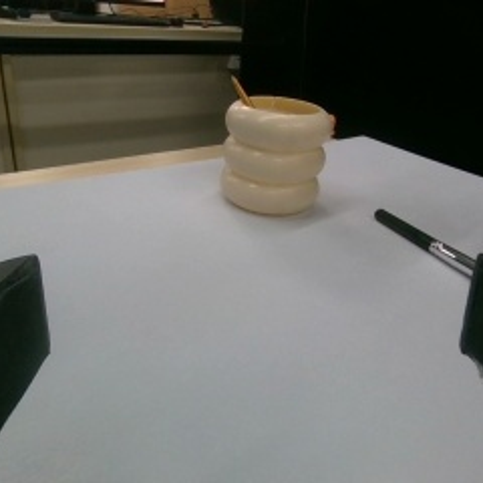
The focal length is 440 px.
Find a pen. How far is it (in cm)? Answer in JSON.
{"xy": [411, 234], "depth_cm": 40.6}
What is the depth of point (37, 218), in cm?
39.3
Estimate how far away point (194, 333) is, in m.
0.276
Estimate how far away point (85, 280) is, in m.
0.316
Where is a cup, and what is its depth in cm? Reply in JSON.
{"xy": [282, 129], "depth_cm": 38.8}
